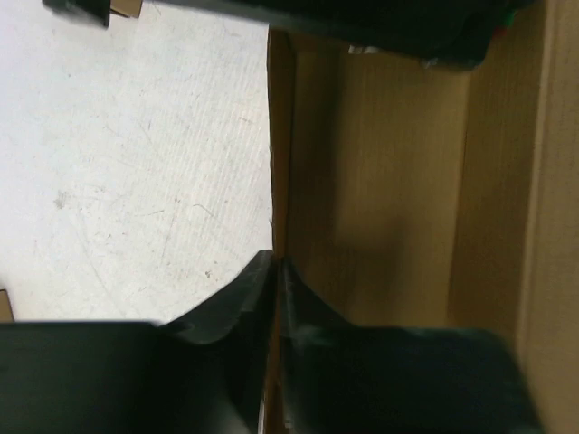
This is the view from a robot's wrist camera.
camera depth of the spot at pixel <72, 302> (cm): 33
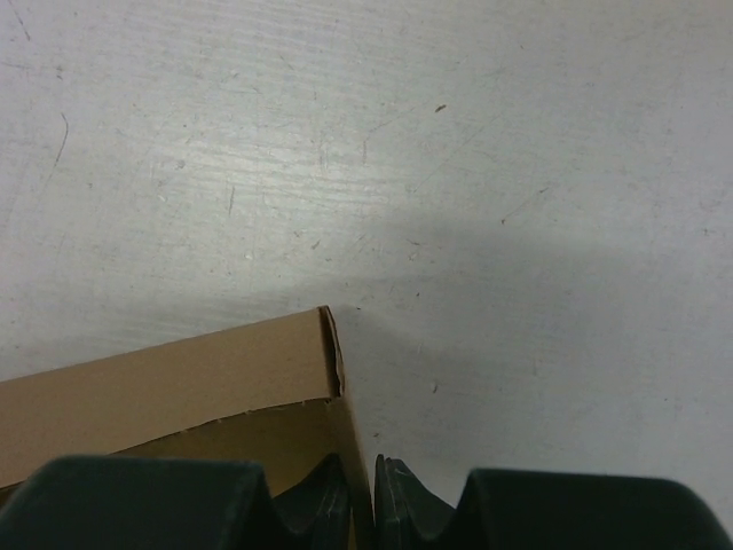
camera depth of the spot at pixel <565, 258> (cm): 17
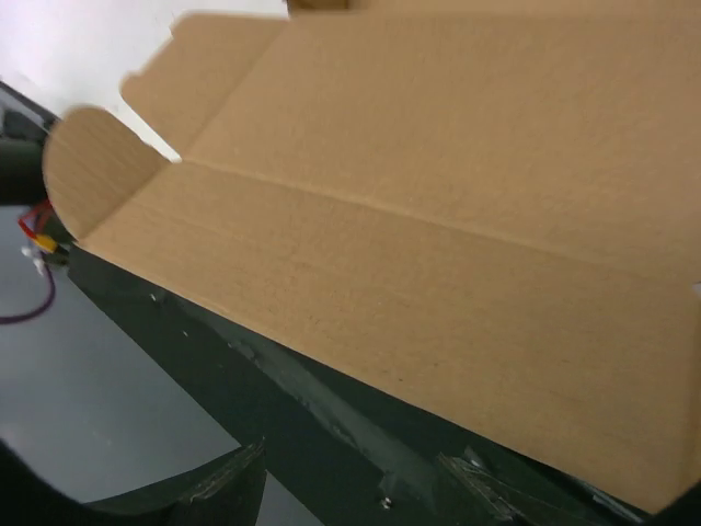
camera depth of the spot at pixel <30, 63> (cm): 40
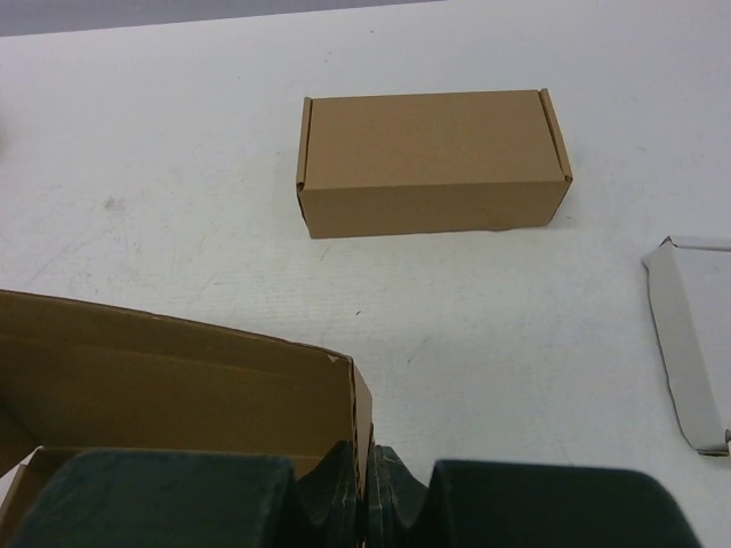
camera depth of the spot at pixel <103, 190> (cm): 38
